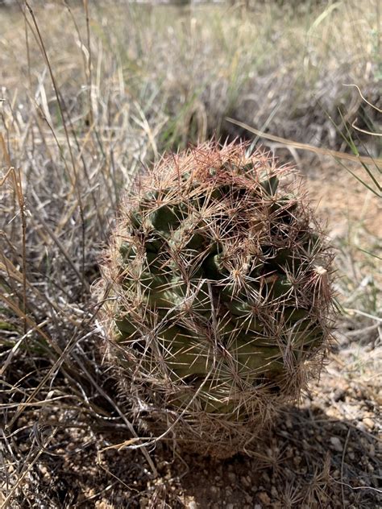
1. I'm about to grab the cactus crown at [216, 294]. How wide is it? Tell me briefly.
Probably around 0.09 metres.
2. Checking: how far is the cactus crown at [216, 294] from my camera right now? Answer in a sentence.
Its depth is about 0.33 metres.
